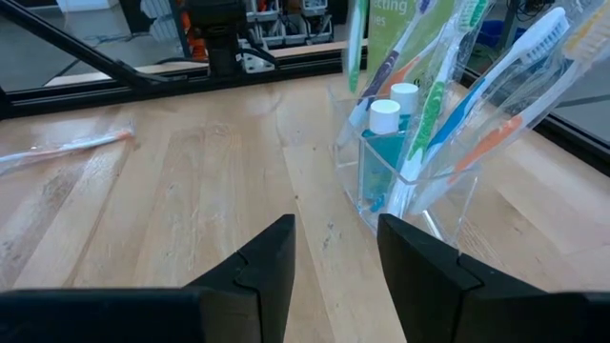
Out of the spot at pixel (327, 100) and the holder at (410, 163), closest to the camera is the holder at (410, 163).
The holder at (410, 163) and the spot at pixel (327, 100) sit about 25.7 cm from each other.
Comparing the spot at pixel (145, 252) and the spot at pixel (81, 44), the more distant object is the spot at pixel (81, 44).
